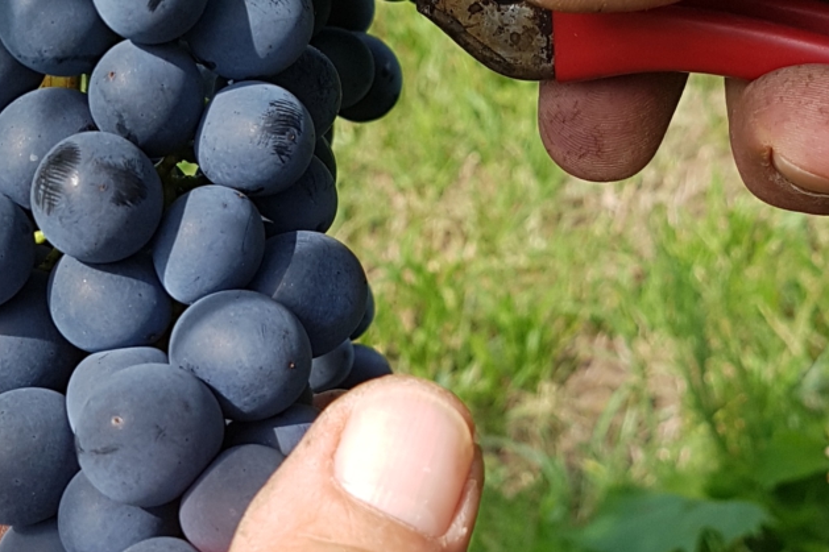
Prompt: I need the width of the dark blue grape at column 148, row 434.
Response: Approximately 1.7 cm.

Prompt: From where this photo was taken, how far away is the dark blue grape at column 148, row 434?
Response: Close to 22.8 cm.

